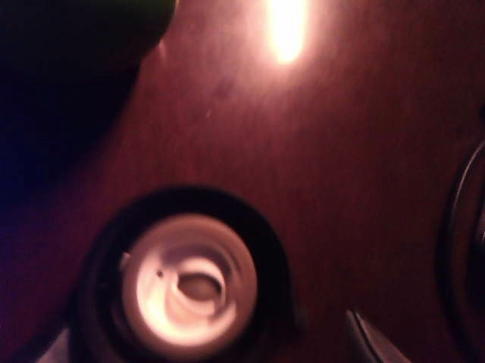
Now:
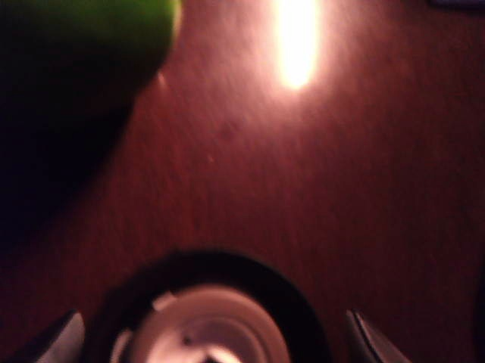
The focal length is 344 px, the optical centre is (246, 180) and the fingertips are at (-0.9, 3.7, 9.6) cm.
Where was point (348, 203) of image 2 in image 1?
[329, 152]
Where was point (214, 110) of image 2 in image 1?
[210, 71]
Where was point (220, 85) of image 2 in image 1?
[215, 49]
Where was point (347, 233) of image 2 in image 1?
[327, 178]
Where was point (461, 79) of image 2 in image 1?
[431, 40]
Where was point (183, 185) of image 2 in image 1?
[184, 137]
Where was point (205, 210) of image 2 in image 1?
[204, 158]
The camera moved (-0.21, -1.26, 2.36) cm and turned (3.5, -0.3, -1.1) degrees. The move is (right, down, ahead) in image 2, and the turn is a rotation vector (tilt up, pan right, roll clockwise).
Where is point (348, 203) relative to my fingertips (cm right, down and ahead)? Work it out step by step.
Same point in image 1: (329, 152)
Lens distortion: small
Corrected for the turn = (329, 152) rotated by (-3.5, 0.3, 1.1) degrees = (331, 175)
Shift in y = 175 - 203 = -28 px
Pixels from centre = 175 - 180 = -5 px
Depth = (focal length * move down - pixels from centre * move ahead) / shift = (344 * (-1.26) - (-5) * 2.36) / (-28) = (-433.44 - (-11.8)) / (-28) = -421.64 / (-28) = 15.1 cm
Right of the camera = (x - centre x) * depth / focal length = (348 - 246) * 15.1 / 344 = 4.5 cm
Down from the camera = (y - centre y) * depth / focal length = (203 - 180) * 15.1 / 344 = 1.0 cm
From the fingertips = (right, down, depth) - fingertips = (4.5, 1.0, 15.1) - (-0.9, 3.7, 9.6) = (5.4, -2.7, 5.5) cm
Would the fingertips close on that exact spot? no
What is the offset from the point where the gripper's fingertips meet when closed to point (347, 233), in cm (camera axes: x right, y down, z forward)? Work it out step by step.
Same point in image 1: (327, 178)
Lens distortion: small
Corrected for the turn = (327, 178) rotated by (-3.5, 0.3, 1.1) degrees = (329, 201)
Shift in y = 201 - 233 = -32 px
Pixels from centre = 201 - 180 = 21 px
Depth = (focal length * move down - pixels from centre * move ahead) / shift = (344 * (-1.26) - 21 * 2.36) / (-32) = (-433.44 - 49.56) / (-32) = -483 / (-32) = 15.1 cm
Right of the camera = (x - centre x) * depth / focal length = (347 - 246) * 15.1 / 344 = 4.4 cm
Down from the camera = (y - centre y) * depth / focal length = (233 - 180) * 15.1 / 344 = 2.3 cm
From the fingertips = (right, down, depth) - fingertips = (4.4, 2.3, 15.1) - (-0.9, 3.7, 9.6) = (5.3, -1.4, 5.5) cm
Would the fingertips close on that exact spot? no
